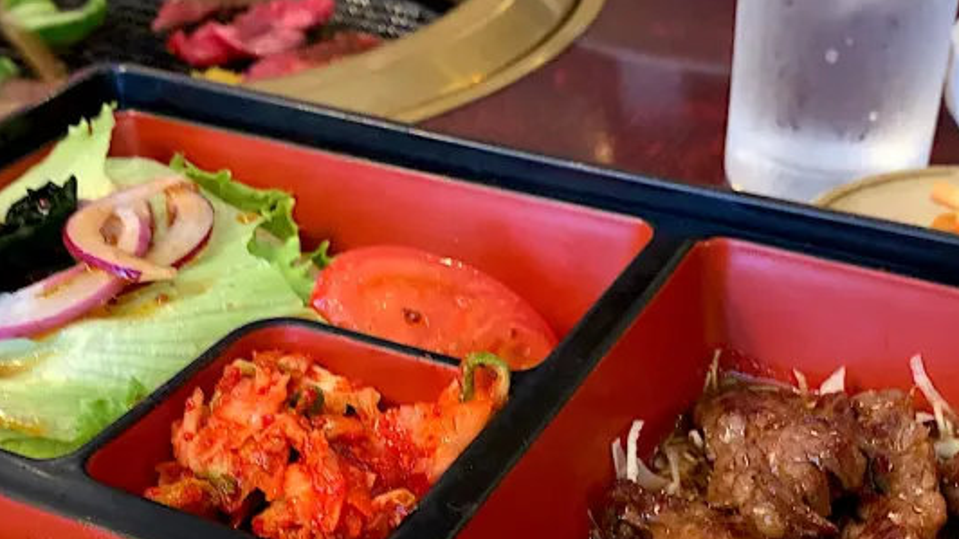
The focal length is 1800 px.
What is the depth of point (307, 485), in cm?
33.5
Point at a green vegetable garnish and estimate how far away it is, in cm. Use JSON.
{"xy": [96, 345], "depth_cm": 36.6}
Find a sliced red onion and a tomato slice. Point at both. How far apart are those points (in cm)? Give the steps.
Sliced red onion: pixel (42, 305), depth: about 37.1 cm
Tomato slice: pixel (431, 305), depth: about 37.9 cm
Difference across the image: about 8.0 cm
Depth difference = 37.9 - 37.1 = 0.8 cm
Total distance = sqrt(difference across the image^2 + depth difference^2) = sqrt(8.0^2 + 0.8^2) = 8.0 cm
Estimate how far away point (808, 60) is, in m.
0.41
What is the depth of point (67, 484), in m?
0.32
